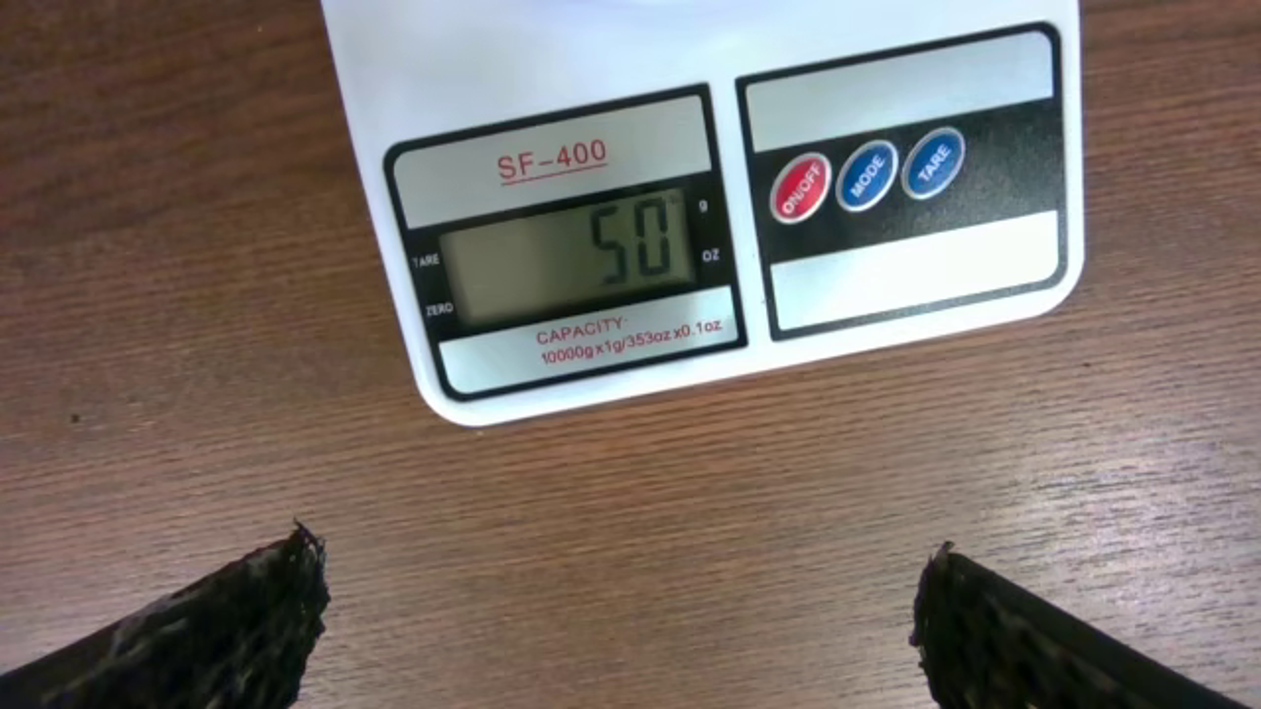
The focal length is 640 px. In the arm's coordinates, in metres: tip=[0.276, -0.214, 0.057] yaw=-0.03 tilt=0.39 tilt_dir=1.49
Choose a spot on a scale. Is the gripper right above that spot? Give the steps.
Scale: pixel (706, 190)
Going straight down, the gripper lands at: (622, 473)
Offset right in the image ≈ 0.016 m
Offset up in the image ≈ 0.067 m
Image right, in the arm's axes = (cos(yaw), sin(yaw)) = (cos(-0.03), sin(-0.03)) = (1.000, -0.030)
Image up, in the arm's axes = (-sin(yaw), cos(yaw)) = (0.030, 1.000)
Move = offset right × image right + offset up × image up = 0.016 × (1.000, -0.030) + 0.067 × (0.030, 1.000) = (0.018, 0.067) m
New position = tip + move = (0.276, -0.214) + (0.018, 0.067) = (0.294, -0.147) m
Distance to move = √(0.018² + 0.067²) = 0.069 m
Lined up (within 0.02 m)? 0.069 ≥ 0.02, so no
